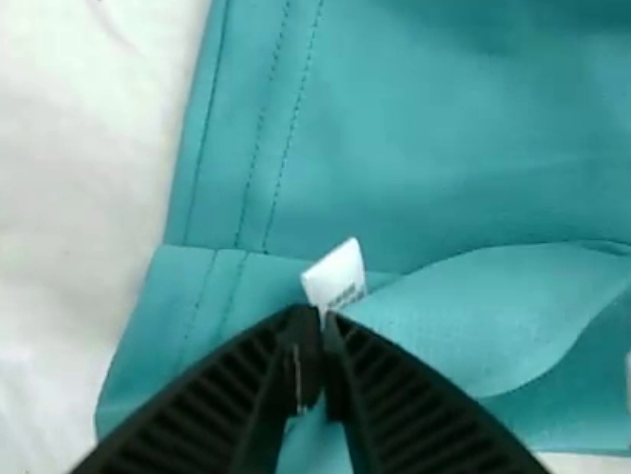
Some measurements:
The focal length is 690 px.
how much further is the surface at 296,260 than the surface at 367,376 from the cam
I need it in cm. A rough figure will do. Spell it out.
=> Six centimetres
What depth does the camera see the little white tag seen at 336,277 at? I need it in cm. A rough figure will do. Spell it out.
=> Sixteen centimetres
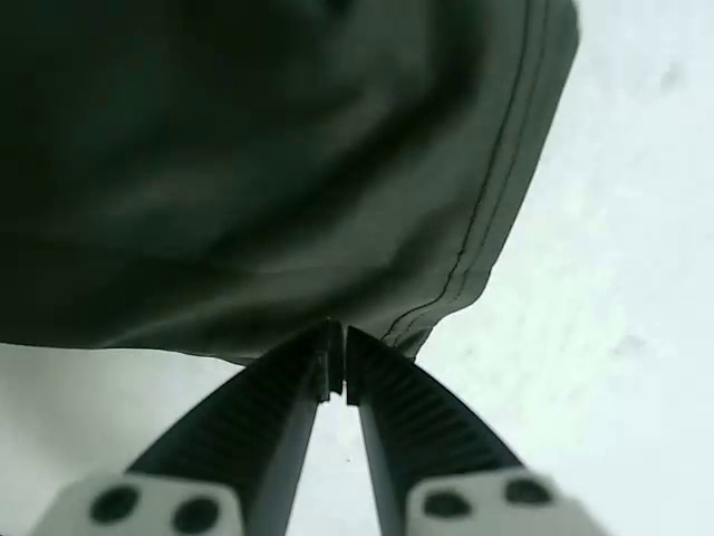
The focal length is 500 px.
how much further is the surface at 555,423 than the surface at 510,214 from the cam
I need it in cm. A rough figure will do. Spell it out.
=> Four centimetres
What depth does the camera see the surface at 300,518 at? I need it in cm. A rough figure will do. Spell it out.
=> Twenty-five centimetres
